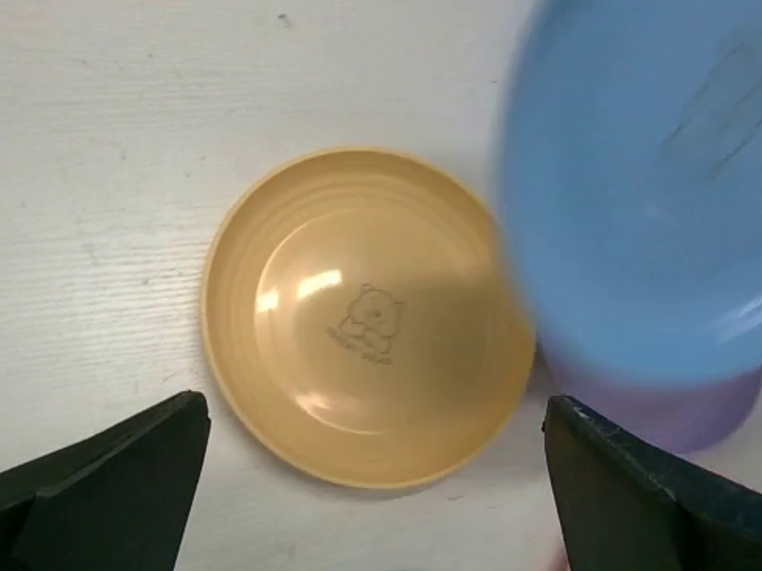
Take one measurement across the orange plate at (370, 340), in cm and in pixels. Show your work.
True size ~ 19.8 cm
Edges: (305, 159), (419, 483)
Size in pixels = sqrt((419 - 305)**2 + (483 - 159)**2) = 343 px
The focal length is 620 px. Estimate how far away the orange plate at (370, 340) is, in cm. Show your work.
Depth = focal length * true size / size in pixels = 620 * 19.8 / 343 = 35.8 cm
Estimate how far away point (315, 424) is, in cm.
34.7
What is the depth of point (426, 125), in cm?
41.2
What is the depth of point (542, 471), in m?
0.394
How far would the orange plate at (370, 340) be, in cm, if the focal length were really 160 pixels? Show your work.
Depth = focal length * true size / size in pixels = 160 * 19.8 / 343 = 9.2 cm
